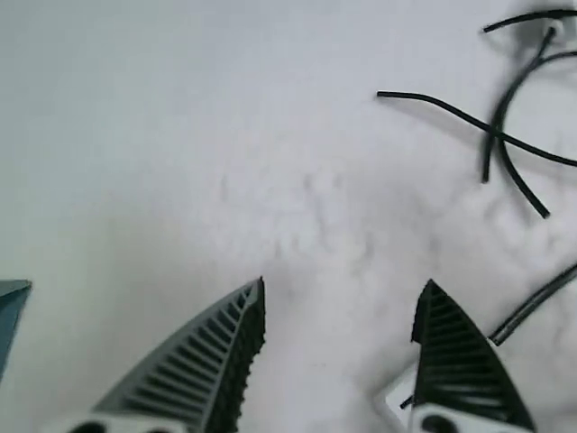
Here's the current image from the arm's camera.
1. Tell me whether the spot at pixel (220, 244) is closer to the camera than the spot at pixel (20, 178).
Yes
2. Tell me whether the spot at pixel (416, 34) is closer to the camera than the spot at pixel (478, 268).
No
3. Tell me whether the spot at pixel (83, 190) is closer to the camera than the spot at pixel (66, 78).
Yes
